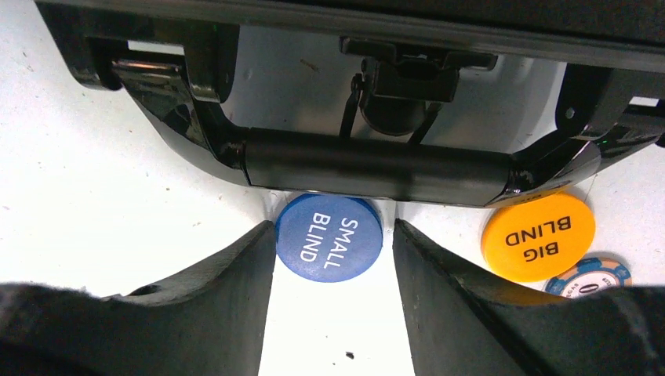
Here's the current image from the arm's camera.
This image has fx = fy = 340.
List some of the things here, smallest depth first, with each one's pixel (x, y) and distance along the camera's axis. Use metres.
1. blue poker chip: [321, 238], 0.141 m
2. yellow round button: [540, 239], 0.150 m
3. blue poker chip: [589, 276], 0.162 m

